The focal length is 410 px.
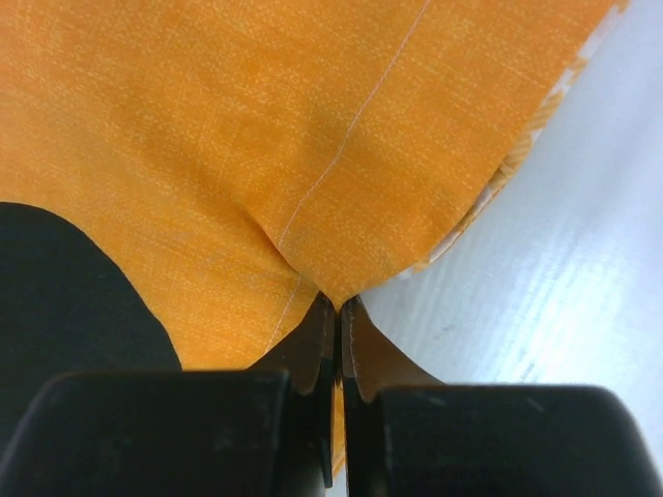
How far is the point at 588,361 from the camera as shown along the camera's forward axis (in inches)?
5.80

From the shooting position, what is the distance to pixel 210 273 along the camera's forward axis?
0.152 metres

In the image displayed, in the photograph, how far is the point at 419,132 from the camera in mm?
130

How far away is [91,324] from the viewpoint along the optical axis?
0.544 ft

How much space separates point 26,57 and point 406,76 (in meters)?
0.128

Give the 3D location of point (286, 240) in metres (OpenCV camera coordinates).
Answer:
(-0.017, -0.003, 0.141)

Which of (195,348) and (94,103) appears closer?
(94,103)

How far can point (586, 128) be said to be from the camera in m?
0.129

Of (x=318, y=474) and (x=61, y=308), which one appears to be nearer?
(x=318, y=474)

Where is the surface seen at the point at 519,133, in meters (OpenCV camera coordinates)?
(0.058, -0.037, 0.128)

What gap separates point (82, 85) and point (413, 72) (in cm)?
11.1

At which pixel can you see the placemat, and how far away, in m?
(259, 124), 0.137 m

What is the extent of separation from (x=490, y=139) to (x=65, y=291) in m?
0.171

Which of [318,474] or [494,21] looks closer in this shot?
[318,474]

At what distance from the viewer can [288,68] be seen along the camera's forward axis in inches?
5.20

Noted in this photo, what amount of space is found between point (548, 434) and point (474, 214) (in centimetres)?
11.3

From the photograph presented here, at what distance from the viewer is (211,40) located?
132 mm

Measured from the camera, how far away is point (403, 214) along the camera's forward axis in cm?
13.5

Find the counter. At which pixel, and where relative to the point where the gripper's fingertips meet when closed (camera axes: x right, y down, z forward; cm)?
[559,270], offset (7.7, -1.2, -0.8)
